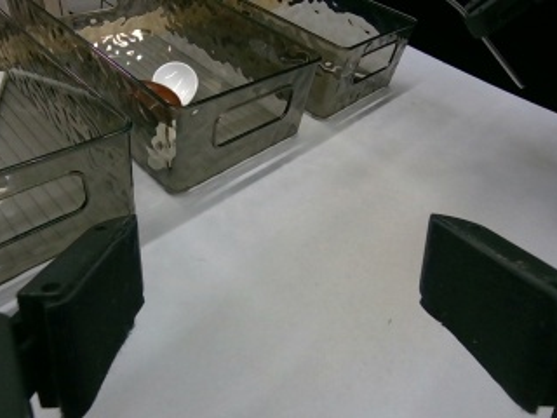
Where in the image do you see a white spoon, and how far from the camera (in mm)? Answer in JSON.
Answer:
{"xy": [174, 80], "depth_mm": 348}

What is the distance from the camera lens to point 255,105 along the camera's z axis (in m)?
0.379

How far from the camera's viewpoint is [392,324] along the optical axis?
0.796 feet

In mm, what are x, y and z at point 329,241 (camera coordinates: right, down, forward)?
(37, 23, 280)

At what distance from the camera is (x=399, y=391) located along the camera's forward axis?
0.214 m

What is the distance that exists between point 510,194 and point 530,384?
0.346 metres

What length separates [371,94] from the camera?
0.448 metres

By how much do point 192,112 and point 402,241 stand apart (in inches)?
7.19

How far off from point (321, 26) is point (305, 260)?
0.367m

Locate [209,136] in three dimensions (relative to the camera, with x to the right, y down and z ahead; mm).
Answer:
(-48, -51, 261)

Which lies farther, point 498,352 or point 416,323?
point 416,323

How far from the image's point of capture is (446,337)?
0.244 metres

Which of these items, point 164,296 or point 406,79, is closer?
point 164,296

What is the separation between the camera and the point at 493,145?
1.395 feet

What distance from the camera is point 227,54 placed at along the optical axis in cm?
38.6

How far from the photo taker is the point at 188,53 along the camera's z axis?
16.74 inches

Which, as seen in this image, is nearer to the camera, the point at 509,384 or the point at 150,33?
the point at 509,384

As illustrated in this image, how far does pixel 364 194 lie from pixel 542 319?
0.258 metres
